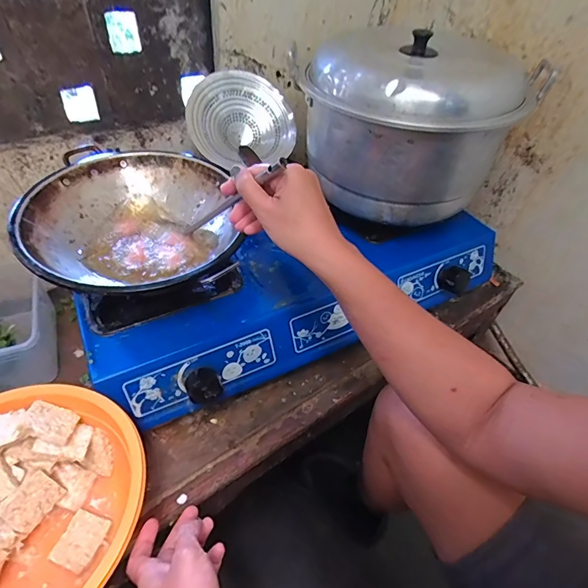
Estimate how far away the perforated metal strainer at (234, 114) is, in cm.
72.8
